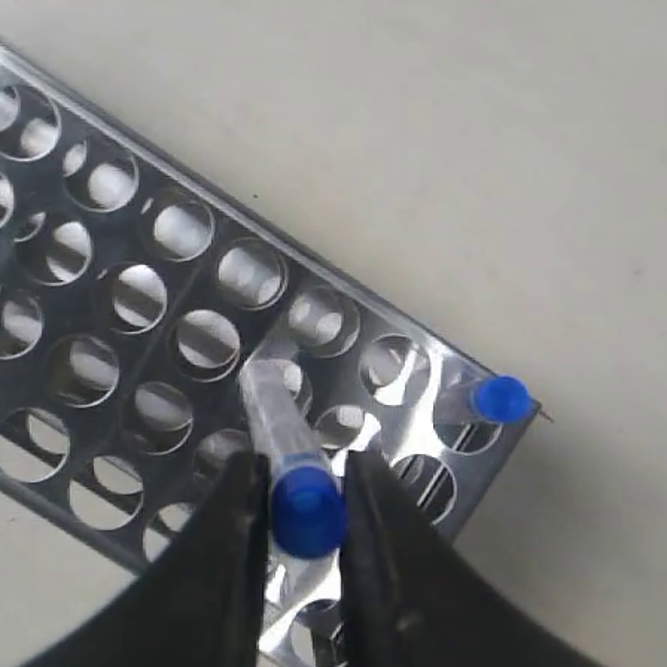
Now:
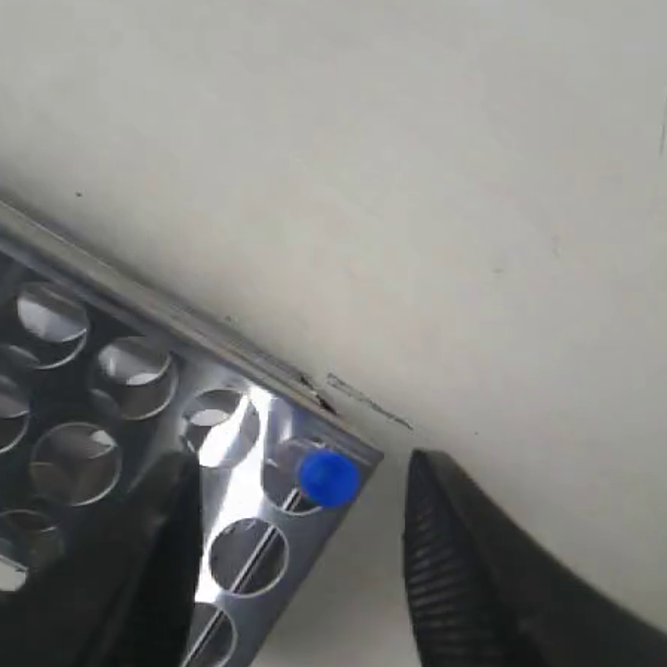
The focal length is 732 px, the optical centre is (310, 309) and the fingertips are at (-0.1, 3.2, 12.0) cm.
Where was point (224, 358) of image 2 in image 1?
[400, 309]
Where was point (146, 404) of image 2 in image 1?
[333, 346]
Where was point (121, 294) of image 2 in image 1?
[315, 250]
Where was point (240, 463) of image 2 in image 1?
[415, 404]
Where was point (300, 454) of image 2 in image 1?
[472, 388]
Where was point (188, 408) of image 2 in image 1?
[368, 352]
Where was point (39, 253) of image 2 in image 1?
[251, 214]
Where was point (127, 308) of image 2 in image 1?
[321, 263]
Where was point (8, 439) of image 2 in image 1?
[223, 368]
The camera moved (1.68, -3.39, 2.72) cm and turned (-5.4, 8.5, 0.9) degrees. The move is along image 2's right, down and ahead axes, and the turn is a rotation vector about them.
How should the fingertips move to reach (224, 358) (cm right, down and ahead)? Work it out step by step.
Match in image 1: (400, 309)
Lens distortion: small
Corrected for the turn = (400, 309) rotated by (5.4, -8.5, -0.9) degrees = (290, 239)
Shift in y = 239 - 358 = -119 px
Pixels from centre = 239 - 309 = -70 px
Depth = (focal length * move down - pixels from centre * move ahead) / shift = (732 * (-3.39) - (-70) * 2.72) / (-119) = (-2481.48 - (-190.4)) / (-119) = -2291.08 / (-119) = 19.3 cm
Right of the camera = (x - centre x) * depth / focal length = (224 - 310) * 19.3 / 732 = -2.3 cm
Down from the camera = (y - centre y) * depth / focal length = (358 - 309) * 19.3 / 732 = 1.3 cm
Offset = (right, down, depth) - fingertips = (-2.3, 1.3, 19.3) - (-0.1, 3.2, 12.0) = (-2.2, -1.9, 7.3) cm
Between the fingers? no
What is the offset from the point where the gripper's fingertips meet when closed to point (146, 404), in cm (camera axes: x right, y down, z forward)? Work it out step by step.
Match in image 1: (333, 346)
Lens distortion: small
Corrected for the turn = (333, 346) rotated by (5.4, -8.5, -0.9) degrees = (224, 277)
Shift in y = 277 - 404 = -127 px
Pixels from centre = 277 - 309 = -32 px
Depth = (focal length * move down - pixels from centre * move ahead) / shift = (732 * (-3.39) - (-32) * 2.72) / (-127) = (-2481.48 - (-87.04)) / (-127) = -2394.44 / (-127) = 18.9 cm
Right of the camera = (x - centre x) * depth / focal length = (146 - 310) * 18.9 / 732 = -4.2 cm
Down from the camera = (y - centre y) * depth / focal length = (404 - 309) * 18.9 / 732 = 2.5 cm
Offset = (right, down, depth) - fingertips = (-4.2, 2.5, 18.9) - (-0.1, 3.2, 12.0) = (-4.1, -0.7, 6.9) cm
Between the fingers? no
